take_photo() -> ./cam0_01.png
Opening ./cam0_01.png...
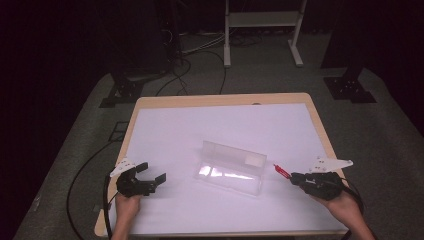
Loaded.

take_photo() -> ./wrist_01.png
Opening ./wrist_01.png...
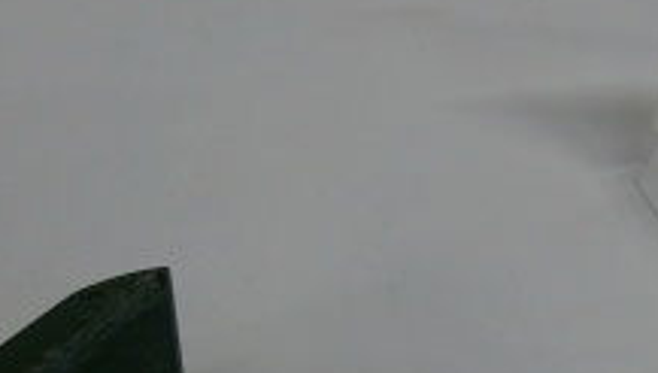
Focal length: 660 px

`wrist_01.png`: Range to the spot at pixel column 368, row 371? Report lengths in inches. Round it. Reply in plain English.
The camera is separated from the spot at pixel column 368, row 371 by 6 inches.

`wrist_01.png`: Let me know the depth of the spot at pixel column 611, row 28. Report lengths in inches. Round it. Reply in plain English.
The distance from the camera to the spot at pixel column 611, row 28 is 13 inches.

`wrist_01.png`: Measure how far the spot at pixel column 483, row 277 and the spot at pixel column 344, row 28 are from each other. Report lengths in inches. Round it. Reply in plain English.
As the crow flies, the spot at pixel column 483, row 277 to the spot at pixel column 344, row 28 is 6 inches.

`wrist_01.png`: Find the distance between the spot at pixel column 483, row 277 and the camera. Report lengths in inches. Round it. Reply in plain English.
The camera's distance to the spot at pixel column 483, row 277 comes out to 7 inches.

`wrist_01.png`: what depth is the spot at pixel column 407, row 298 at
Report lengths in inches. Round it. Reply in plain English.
The distance from the camera to the spot at pixel column 407, row 298 is 7 inches.

